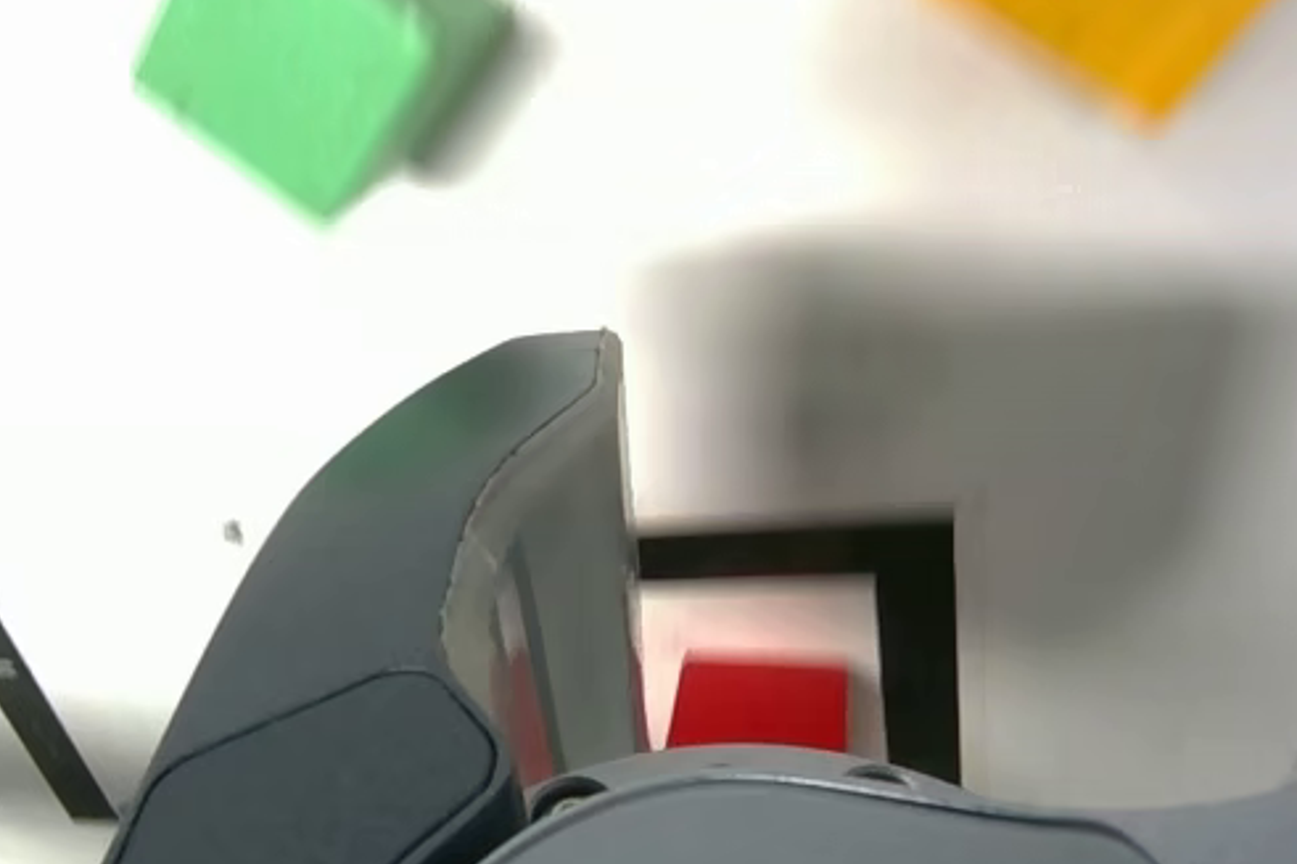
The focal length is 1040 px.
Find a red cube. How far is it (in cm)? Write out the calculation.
Location: (762, 704)
Edge pixels: (675, 699), (850, 704)
Apparent span = sqrt((850 - 675)^2 + (704 - 699)^2) = 175 px
Real span ≈ 4.1 cm
Distance = focal length * real span / apparent span = 1040 * 4.1 / 175 = 24.4 cm
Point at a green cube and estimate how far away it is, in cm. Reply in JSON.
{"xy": [313, 38], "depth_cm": 15.8}
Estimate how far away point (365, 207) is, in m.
0.214
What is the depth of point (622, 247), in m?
0.208
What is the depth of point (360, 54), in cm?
15.8
